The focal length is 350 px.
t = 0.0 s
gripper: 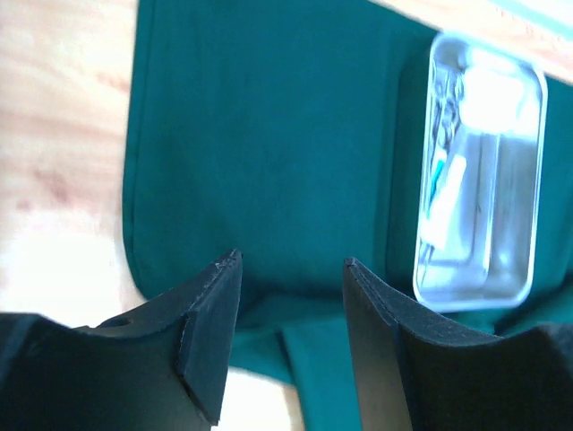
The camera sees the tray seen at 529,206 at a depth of 0.357 meters.
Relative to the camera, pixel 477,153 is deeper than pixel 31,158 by 0.164 meters.
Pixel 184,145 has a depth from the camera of 0.249 meters.
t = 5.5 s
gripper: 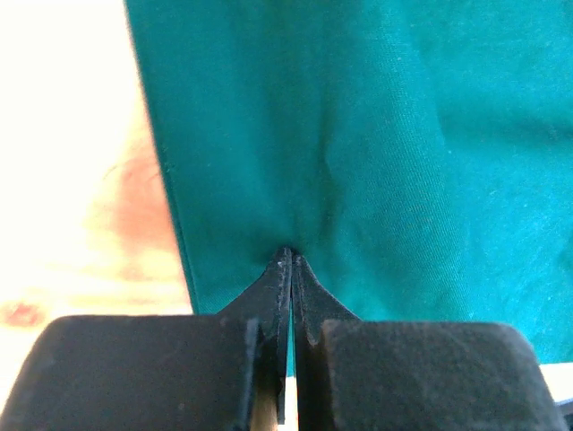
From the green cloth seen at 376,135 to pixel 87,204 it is 0.110 meters.
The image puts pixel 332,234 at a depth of 0.158 meters.
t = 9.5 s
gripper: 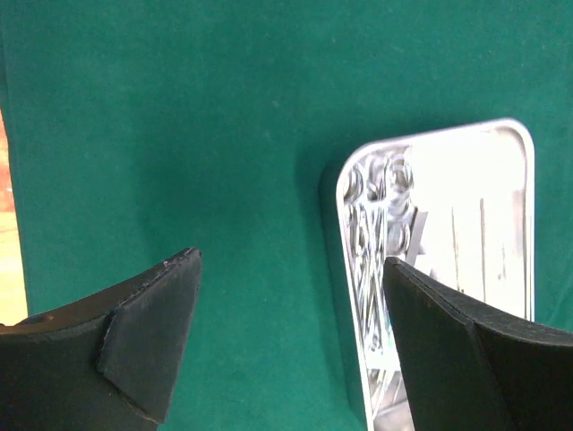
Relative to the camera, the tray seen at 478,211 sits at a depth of 0.298 meters.
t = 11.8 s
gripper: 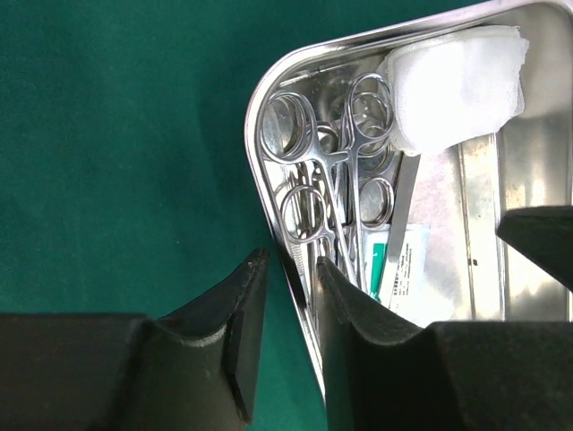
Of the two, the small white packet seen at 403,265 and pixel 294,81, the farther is the small white packet seen at 403,265.
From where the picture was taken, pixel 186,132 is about 0.148 meters away.
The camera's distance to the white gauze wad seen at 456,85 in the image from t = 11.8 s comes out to 0.164 meters.
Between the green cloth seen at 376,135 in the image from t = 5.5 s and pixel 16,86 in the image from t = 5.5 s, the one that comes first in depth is pixel 16,86 in the image from t = 5.5 s.
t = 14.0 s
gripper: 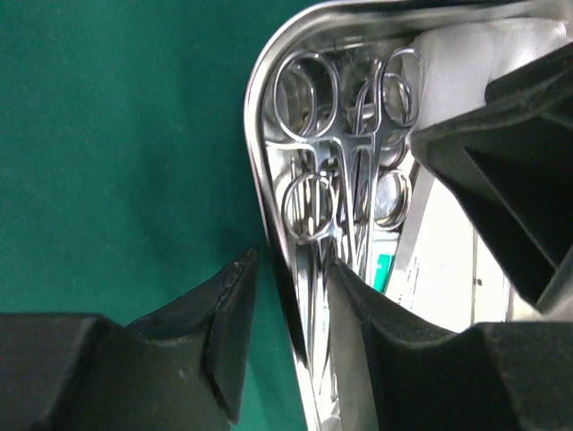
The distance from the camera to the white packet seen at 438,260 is 0.187 meters.
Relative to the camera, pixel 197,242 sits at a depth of 0.139 meters.
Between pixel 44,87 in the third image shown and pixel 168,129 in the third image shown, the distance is 0.065 meters.
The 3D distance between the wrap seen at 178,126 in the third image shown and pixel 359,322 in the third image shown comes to 0.194 meters.
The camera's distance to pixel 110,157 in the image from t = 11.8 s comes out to 0.141 meters.
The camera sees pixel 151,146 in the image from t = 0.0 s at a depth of 0.240 meters.
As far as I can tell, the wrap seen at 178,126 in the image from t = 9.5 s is 0.208 meters from the camera.
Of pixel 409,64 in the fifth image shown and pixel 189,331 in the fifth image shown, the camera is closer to pixel 189,331 in the fifth image shown.
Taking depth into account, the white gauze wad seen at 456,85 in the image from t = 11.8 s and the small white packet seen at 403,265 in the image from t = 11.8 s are 0.096 meters apart.
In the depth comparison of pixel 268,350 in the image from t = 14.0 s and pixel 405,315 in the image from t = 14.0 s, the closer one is pixel 405,315 in the image from t = 14.0 s.
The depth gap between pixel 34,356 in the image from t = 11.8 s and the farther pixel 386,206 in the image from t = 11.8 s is 0.154 meters.
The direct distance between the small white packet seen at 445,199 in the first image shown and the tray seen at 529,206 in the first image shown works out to 0.099 meters.
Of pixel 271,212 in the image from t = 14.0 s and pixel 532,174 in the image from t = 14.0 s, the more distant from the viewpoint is pixel 271,212 in the image from t = 14.0 s.
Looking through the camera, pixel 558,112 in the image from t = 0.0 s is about 0.437 meters away.
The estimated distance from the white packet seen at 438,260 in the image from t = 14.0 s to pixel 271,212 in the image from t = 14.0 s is 0.104 meters.
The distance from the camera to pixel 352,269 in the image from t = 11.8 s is 0.185 meters.
